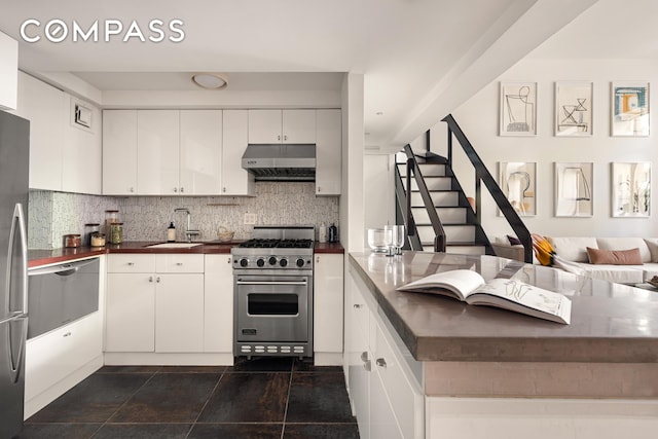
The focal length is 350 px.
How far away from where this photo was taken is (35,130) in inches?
103

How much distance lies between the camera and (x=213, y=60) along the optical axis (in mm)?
2365

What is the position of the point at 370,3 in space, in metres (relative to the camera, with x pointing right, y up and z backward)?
(0.21, 1.09, -1.77)

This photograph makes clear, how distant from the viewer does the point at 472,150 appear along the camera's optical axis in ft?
13.9

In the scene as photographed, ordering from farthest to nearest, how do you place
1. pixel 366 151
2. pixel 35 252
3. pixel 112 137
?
pixel 366 151 → pixel 112 137 → pixel 35 252

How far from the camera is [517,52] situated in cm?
211

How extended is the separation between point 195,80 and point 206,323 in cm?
206

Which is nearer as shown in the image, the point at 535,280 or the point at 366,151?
the point at 535,280

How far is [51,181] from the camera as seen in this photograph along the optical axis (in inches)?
109

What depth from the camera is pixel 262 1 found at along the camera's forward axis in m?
1.74

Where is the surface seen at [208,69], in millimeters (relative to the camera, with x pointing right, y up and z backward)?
(-855, 1063, -2475)

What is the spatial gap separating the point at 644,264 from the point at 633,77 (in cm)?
328

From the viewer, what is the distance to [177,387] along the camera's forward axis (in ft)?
8.45

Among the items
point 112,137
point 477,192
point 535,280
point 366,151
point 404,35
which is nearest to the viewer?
point 535,280

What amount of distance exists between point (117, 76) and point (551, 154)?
6345 mm

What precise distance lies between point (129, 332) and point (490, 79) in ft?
11.5

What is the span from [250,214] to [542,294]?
10.4 ft

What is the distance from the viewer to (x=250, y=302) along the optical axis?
2.94 m

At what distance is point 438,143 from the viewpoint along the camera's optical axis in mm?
6105

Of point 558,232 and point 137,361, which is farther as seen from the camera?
point 558,232

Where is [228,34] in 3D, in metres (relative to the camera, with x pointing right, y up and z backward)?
(-0.58, 1.08, -2.04)

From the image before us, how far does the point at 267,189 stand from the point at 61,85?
1.92m

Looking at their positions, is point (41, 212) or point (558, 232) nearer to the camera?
point (41, 212)
